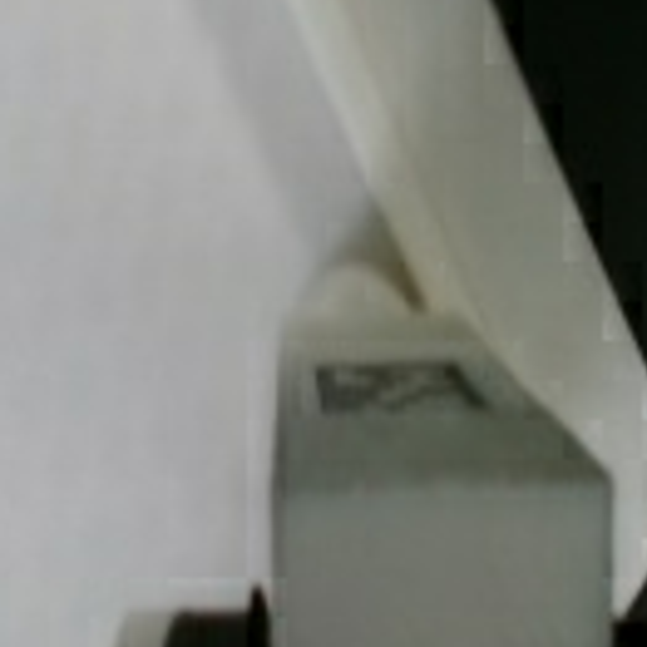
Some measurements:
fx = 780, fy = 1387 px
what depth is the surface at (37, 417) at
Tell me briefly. That's 159 millimetres.
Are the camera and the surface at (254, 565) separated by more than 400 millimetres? no
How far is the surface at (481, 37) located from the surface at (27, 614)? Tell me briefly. Close to 109 millimetres.
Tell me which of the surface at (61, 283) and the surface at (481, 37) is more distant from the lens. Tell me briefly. The surface at (61, 283), it's more distant.
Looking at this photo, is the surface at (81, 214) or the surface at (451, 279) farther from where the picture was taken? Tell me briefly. I'd go with the surface at (81, 214).
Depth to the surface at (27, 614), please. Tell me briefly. It's 162 millimetres away.
